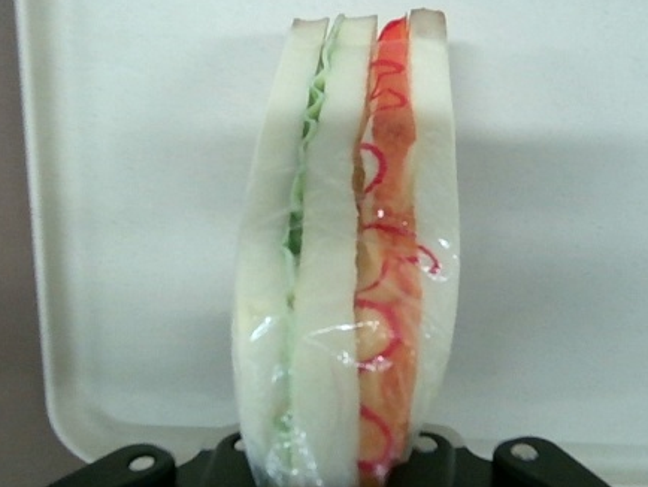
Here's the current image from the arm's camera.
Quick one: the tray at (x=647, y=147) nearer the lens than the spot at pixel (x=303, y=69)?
no
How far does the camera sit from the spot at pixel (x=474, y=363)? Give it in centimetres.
The spot at pixel (x=474, y=363) sits about 26.1 cm away.
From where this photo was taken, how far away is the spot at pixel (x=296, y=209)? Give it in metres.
Depth: 0.118 m.
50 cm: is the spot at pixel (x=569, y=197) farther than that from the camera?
no
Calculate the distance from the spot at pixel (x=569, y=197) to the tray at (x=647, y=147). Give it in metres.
Looks like 0.038 m.
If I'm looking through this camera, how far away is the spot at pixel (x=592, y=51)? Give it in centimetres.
About 21.2 cm from the camera.
